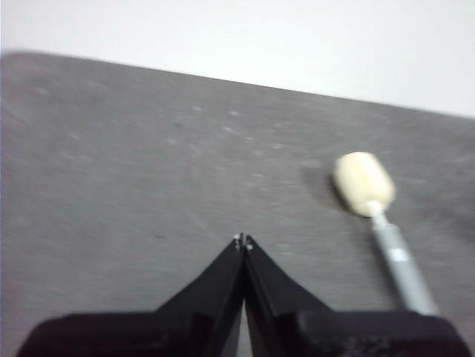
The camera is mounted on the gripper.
1. In which lateral direction, left or right, does the cup brush @ (378, 216) sit relative to the gripper?
[A] right
[B] left
[A]
2. How far in the gripper's pointing direction does the cup brush @ (378, 216) lie beyond the fingertips?
[A] 21.5 centimeters
[B] 3.0 centimeters
[C] 5.8 centimeters
[D] 11.2 centimeters
[A]
